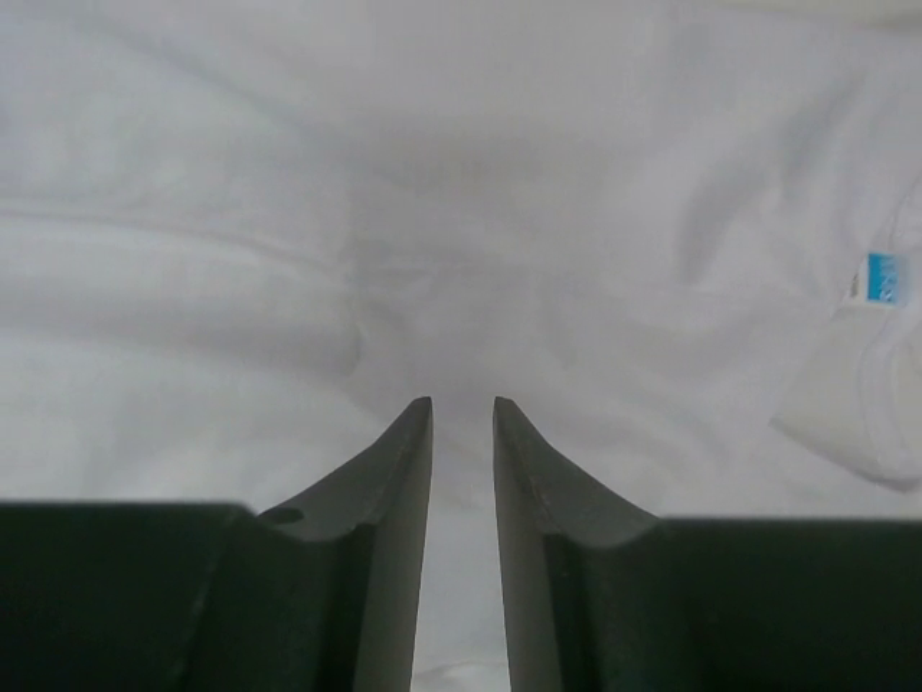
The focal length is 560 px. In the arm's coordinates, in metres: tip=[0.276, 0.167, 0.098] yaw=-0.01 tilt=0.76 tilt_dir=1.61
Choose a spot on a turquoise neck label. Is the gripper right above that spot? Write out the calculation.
Turquoise neck label: pixel (882, 278)
Where the gripper would land: (469, 370)
Offset right in the image ≈ 0.163 m
Offset up in the image ≈ 0.038 m
Image right, in the arm's axes = (cos(yaw), sin(yaw)) = (cos(-0.01), sin(-0.01)) = (1.000, -0.010)
Image up, in the arm's axes = (-sin(yaw), cos(yaw)) = (0.010, 1.000)
Move = offset right * image right + offset up * image up = 0.163 * (1.000, -0.010) + 0.038 * (0.010, 1.000) = (0.163, 0.036) m
New position = tip + move = (0.276, 0.167) + (0.163, 0.036) = (0.439, 0.203) m
Distance to move = sqrt(0.163^2 + 0.036^2) = 0.167 m
Lined up (within 0.02 m)? 0.167 >= 0.02, so no
